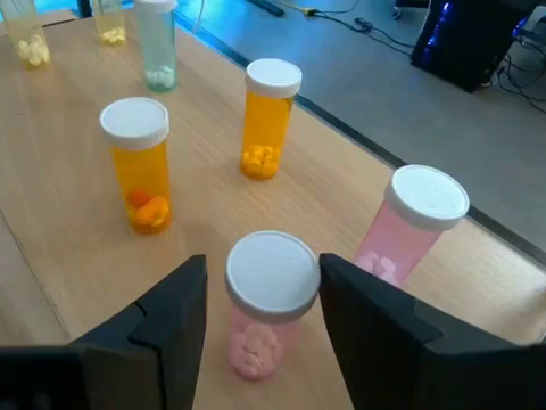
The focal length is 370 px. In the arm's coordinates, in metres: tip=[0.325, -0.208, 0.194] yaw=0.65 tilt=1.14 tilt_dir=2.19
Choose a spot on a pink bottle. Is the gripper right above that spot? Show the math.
Pink bottle: pixel (269, 325)
Spot straight below the gripper: (269, 267)
Offset right in the image ≈ -0.002 m
Offset up in the image ≈ -0.017 m
Image right, in the arm's axes = (cos(yaw), sin(yaw)) = (cos(0.65), sin(0.65)) = (0.796, 0.605)
Image up, in the arm's axes = (-sin(yaw), cos(yaw)) = (-0.605, 0.796)
Move = offset right × image right + offset up × image up = -0.002 × (0.796, 0.605) + (-0.017) × (-0.605, 0.796) = (0.009, -0.015) m
Goal = tip + move = (0.325, -0.208) + (0.009, -0.015) = (0.334, -0.223) m
Length of the move = √(0.009² + (-0.015)²) = 0.017 m
Lined up (within 0.02 m)? 0.017 < 0.02, so yes
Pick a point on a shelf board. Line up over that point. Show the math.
Shelf board: pixel (33, 228)
Spot straight below the gripper: (269, 267)
Offset right in the image ≈ -0.107 m
Offset up in the image ≈ 0.055 m
Image right, in the arm's axes = (cos(yaw), sin(yaw)) = (cos(0.65), sin(0.65)) = (0.796, 0.605)
Image up, in the arm's axes = (-sin(yaw), cos(yaw)) = (-0.605, 0.796)
Move = offset right × image right + offset up × image up = -0.107 × (0.796, 0.605) + 0.055 × (-0.605, 0.796) = (-0.118, -0.021) m
Goal = tip + move = (0.325, -0.208) + (-0.118, -0.021) = (0.207, -0.229) m
Length of the move = √((-0.118)² + (-0.021)²) = 0.120 m
Lined up before moving (within 0.02 m)? 0.120 ≥ 0.02, so no
